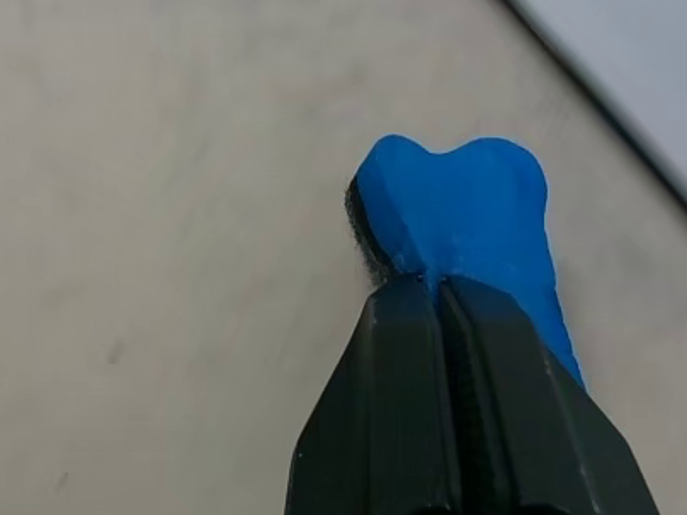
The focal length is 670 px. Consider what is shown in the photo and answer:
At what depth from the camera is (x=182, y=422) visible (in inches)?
4.41

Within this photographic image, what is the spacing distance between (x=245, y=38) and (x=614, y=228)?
0.348 feet

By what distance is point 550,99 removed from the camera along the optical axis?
18.8cm

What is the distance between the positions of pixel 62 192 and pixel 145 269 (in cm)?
2.4

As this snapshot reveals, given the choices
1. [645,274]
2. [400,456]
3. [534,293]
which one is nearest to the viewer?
[400,456]

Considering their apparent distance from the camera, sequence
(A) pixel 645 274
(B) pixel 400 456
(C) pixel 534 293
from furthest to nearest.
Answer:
(A) pixel 645 274
(C) pixel 534 293
(B) pixel 400 456

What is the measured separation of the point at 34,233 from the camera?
12.6 centimetres

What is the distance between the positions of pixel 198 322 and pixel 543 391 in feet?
0.237

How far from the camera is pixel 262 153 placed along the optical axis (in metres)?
0.151

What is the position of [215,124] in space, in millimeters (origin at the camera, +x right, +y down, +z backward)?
(-29, -31, -153)

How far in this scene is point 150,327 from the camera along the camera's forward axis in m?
0.121

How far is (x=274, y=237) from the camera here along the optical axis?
138mm

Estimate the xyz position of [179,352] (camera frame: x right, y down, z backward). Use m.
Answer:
(-0.029, 0.017, -0.120)

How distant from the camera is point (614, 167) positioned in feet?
0.584

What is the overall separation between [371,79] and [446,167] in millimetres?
60

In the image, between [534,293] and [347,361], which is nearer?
[347,361]

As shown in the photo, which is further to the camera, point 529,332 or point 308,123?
point 308,123

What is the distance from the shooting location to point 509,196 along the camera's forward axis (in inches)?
4.93

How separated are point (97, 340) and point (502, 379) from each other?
76mm

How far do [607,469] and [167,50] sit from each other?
141 millimetres

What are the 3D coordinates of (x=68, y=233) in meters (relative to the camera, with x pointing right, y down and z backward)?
(-0.052, -0.005, -0.128)

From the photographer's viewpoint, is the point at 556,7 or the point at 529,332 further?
the point at 556,7

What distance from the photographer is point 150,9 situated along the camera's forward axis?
6.73 inches
